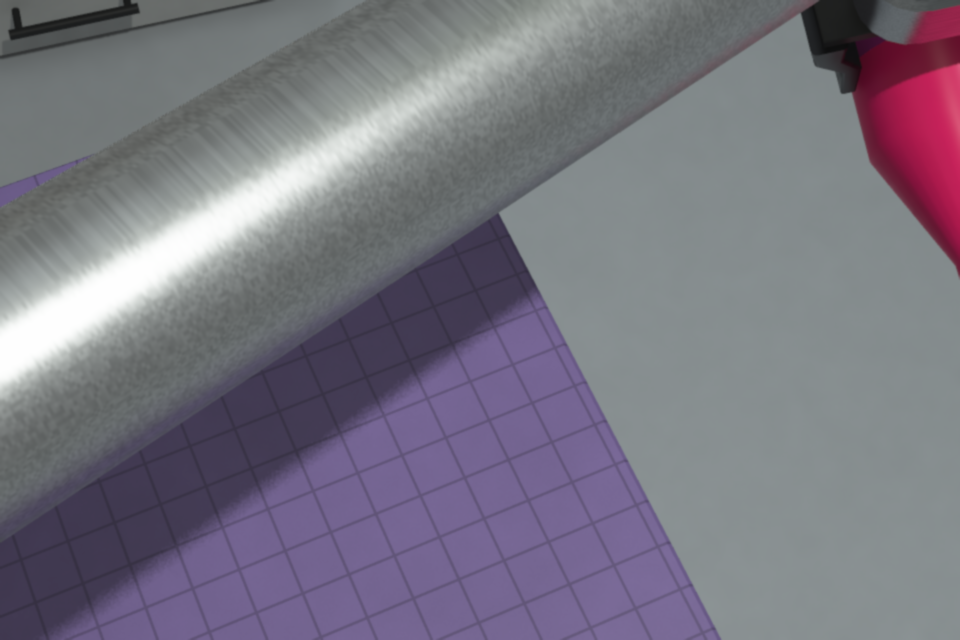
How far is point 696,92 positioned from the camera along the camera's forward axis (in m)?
1.86

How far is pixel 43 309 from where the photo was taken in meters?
0.32

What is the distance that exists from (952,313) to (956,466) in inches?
6.35

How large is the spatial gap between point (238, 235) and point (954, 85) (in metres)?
0.42

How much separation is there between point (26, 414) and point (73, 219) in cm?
3.8

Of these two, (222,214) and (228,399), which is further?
(228,399)

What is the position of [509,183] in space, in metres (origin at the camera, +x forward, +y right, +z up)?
(0.376, 0.006, 0.028)

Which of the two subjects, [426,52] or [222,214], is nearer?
[222,214]

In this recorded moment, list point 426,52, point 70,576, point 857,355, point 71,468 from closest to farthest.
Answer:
point 71,468 < point 426,52 < point 70,576 < point 857,355

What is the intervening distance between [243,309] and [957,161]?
424 mm

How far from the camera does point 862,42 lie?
0.72 metres

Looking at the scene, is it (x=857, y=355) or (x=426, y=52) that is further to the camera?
(x=857, y=355)

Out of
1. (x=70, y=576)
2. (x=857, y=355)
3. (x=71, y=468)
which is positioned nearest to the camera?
(x=71, y=468)

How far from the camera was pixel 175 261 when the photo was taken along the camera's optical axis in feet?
1.08

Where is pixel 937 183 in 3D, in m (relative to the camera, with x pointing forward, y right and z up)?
(0.698, 0.177, 0.053)

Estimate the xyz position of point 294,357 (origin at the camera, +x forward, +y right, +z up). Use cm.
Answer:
(77.4, -8.0, -1.6)

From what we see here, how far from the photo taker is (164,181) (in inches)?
13.24

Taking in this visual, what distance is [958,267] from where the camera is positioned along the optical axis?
27.88 inches

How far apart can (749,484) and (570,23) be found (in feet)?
4.33

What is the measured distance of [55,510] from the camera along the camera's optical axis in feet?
2.43

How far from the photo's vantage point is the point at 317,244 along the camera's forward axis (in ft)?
1.14

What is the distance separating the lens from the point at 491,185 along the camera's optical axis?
14.66 inches

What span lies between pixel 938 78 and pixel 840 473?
101.0 cm
